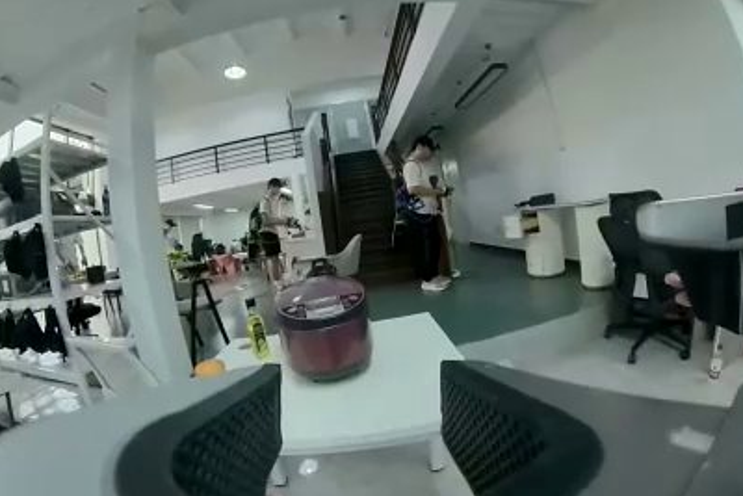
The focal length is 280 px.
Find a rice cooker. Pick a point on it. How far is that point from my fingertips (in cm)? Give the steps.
Where the fingertips would meet: pixel (374, 356), depth ≈ 11.0 cm
Rice cooker: pixel (320, 329), depth ≈ 60.3 cm
Ahead = object depth − fingertip depth = 60.3 − 11.0 = 49.3 cm
Right of the fingertips ≈ -8.6 cm
Down from the fingertips ≈ 17.7 cm
Distance = √(ahead² + right² + down²) = √(49.3² + (-8.6)² + 17.7²) = 53.1 cm
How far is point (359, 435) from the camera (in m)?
0.46
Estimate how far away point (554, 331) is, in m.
1.63
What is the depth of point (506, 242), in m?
4.00
